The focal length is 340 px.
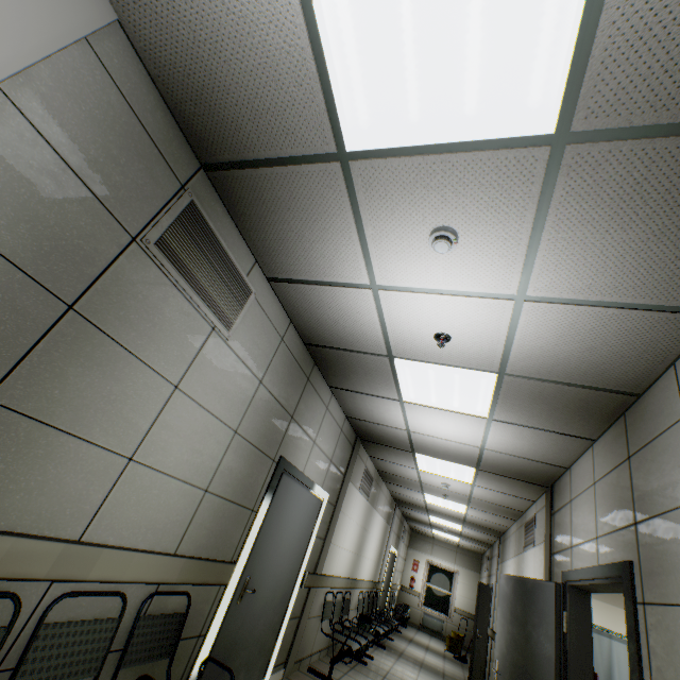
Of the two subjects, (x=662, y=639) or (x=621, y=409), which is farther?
(x=621, y=409)

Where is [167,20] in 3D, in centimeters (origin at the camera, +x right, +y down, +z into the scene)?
(-79, -146, 156)

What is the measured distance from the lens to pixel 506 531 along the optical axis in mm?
8594

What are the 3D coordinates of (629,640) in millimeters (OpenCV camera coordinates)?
(1943, 2014, 2281)

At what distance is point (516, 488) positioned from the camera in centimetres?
548

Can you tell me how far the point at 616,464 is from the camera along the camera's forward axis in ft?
9.53

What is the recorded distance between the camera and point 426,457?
570cm

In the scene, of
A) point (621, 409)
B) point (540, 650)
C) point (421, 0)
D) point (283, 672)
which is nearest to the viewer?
point (421, 0)

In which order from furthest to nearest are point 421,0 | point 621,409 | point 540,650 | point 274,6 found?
point 540,650 > point 621,409 > point 274,6 > point 421,0

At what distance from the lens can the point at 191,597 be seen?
2.66m

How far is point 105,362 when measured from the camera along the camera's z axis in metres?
1.81

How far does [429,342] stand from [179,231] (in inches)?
82.4

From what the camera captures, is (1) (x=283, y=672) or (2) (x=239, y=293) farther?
(1) (x=283, y=672)

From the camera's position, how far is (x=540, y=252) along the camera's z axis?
1903 millimetres

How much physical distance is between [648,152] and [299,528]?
4619 millimetres

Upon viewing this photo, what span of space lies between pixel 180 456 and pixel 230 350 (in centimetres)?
83

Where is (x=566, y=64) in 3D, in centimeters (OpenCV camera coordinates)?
(83, -101, 125)

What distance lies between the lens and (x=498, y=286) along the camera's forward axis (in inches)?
86.6

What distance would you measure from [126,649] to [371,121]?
3.28 m

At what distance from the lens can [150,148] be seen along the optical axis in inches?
73.9

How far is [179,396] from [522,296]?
2369 millimetres

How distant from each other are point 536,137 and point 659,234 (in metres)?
0.78

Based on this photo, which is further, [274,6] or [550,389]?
[550,389]
